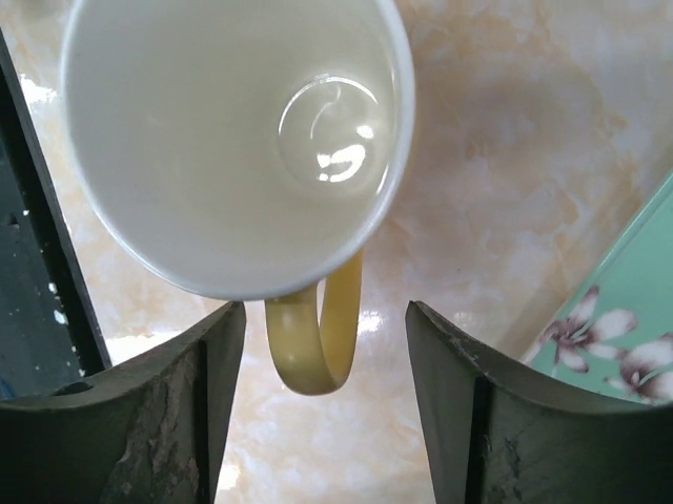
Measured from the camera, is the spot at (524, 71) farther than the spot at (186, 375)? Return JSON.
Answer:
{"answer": true}
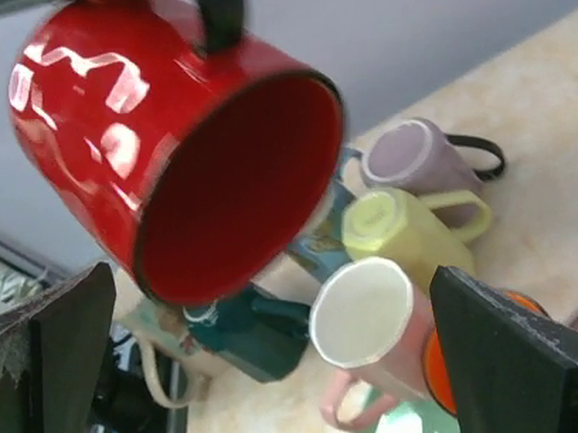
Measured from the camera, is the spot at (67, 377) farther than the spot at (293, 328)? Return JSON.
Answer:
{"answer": false}
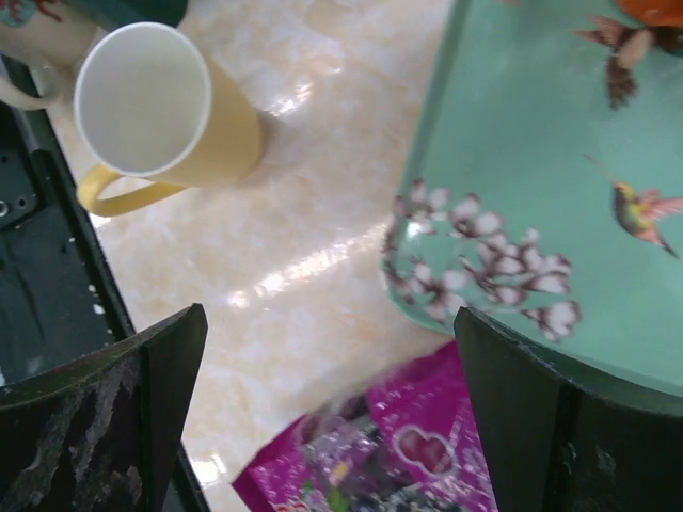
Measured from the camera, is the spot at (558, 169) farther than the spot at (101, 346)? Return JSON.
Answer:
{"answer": false}
